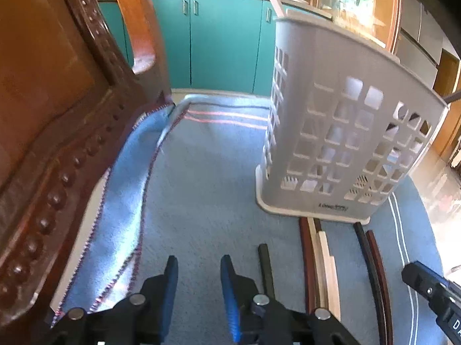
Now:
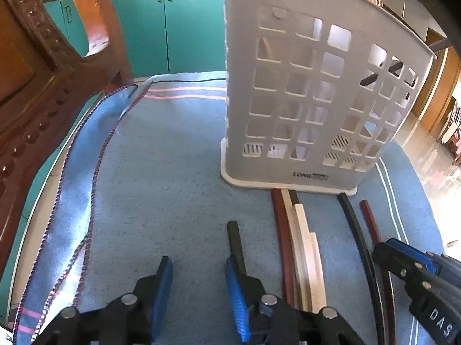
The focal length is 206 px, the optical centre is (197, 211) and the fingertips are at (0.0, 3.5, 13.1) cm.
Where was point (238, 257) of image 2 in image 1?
[267, 275]
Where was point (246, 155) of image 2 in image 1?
[283, 187]
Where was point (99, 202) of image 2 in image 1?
[149, 218]
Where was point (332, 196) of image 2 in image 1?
[349, 225]
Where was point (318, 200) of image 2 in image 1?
[337, 228]
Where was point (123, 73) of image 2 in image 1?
[165, 92]
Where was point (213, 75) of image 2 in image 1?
[247, 102]
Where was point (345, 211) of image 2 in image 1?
[359, 239]
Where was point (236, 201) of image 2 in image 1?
[269, 226]
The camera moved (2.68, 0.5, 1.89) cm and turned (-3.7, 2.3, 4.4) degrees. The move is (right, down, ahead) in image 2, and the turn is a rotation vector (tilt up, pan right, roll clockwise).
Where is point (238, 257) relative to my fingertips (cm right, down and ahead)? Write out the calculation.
Match in image 1: (267, 275)
Lens distortion: too large to triangulate
Depth ≈ 13.1 cm
Right of the camera = (x - centre x) × depth / focal length = (238 - 197) × 13.1 / 206 = 2.6 cm
Down from the camera = (y - centre y) × depth / focal length = (257 - 211) × 13.1 / 206 = 2.9 cm
From the fingertips = (right, down, depth) - fingertips = (2.6, 2.9, 13.1) - (0.0, 3.5, 13.1) = (2.6, -0.6, 0.0) cm
Between the fingers? maybe
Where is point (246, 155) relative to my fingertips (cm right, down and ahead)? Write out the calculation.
Match in image 1: (283, 187)
Lens distortion: too large to triangulate
Depth ≈ 14.1 cm
Right of the camera ≈ 3.5 cm
Down from the camera ≈ -4.0 cm
From the fingertips = (right, down, depth) - fingertips = (3.5, -4.0, 14.1) - (0.0, 3.5, 13.1) = (3.5, -7.5, 1.0) cm
Between the fingers? no
